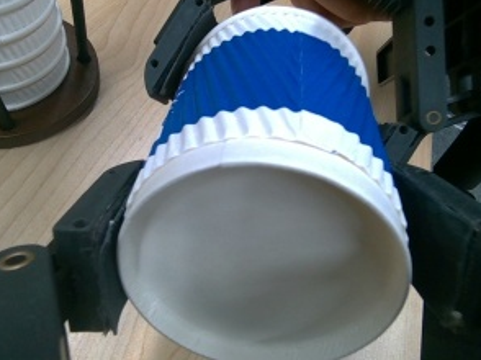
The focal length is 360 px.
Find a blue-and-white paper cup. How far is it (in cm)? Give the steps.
Position in the image: (262, 257)
Edges: (136, 183), (391, 183)
Size in pixels = 391 - 136 = 255 px
Actual size ≈ 4.9 cm
Depth = focal length * actual size / size in pixels = 360 * 4.9 / 255 = 6.9 cm
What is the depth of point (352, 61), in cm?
9.7
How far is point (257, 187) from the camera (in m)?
0.062
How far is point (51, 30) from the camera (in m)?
0.184
